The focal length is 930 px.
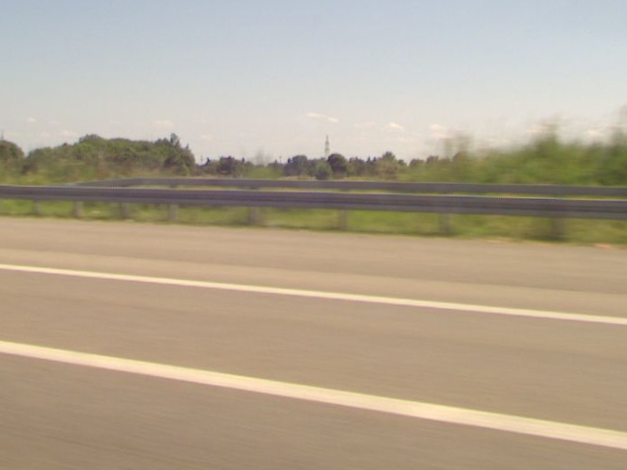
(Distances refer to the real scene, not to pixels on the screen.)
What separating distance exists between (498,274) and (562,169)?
26.3 feet

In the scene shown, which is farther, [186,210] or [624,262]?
[186,210]

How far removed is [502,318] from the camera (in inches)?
342

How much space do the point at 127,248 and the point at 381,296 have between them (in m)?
5.84

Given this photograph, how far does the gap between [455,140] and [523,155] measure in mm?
1486

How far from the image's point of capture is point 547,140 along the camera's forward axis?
20121 millimetres

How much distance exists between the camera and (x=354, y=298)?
9696 mm

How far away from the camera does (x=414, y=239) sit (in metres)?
16.3

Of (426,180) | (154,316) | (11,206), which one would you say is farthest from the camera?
(11,206)

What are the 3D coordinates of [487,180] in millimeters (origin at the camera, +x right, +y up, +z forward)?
(3550, 1102, 19531)

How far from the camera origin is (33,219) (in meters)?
20.3

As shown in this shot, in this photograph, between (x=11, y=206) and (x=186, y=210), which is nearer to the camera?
(x=186, y=210)

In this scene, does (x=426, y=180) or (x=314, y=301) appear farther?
(x=426, y=180)

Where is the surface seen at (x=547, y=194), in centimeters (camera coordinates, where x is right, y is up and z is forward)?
(390, 68, 1599)

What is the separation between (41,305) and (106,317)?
0.97 metres

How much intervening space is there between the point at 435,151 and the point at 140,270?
11.8m

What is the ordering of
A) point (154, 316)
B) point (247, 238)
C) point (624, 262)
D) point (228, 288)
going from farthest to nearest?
point (247, 238), point (624, 262), point (228, 288), point (154, 316)

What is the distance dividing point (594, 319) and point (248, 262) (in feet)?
17.4

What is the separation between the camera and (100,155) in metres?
27.8

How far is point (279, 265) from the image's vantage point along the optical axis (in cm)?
1238

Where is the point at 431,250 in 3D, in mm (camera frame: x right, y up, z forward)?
(1763, -208, 14490)

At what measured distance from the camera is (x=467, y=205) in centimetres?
1646

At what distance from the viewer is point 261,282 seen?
1090 centimetres
